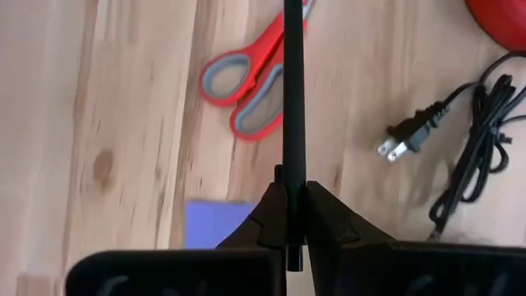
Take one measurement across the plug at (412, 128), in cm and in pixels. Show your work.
Real span ≈ 2.1 cm
Edge pixels: (407, 118), (421, 144)
Span in the image = √((421 - 407)² + (144 - 118)²) = 30 px
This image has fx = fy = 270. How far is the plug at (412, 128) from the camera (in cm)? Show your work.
Depth = focal length × real span / span in the image = 270 × 2.1 / 30 = 18.9 cm
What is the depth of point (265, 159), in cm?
21.4
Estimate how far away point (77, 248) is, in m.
0.228
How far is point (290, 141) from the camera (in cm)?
10.3
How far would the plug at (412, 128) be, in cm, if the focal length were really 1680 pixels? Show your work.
Depth = focal length × real span / span in the image = 1680 × 2.1 / 30 = 117.6 cm
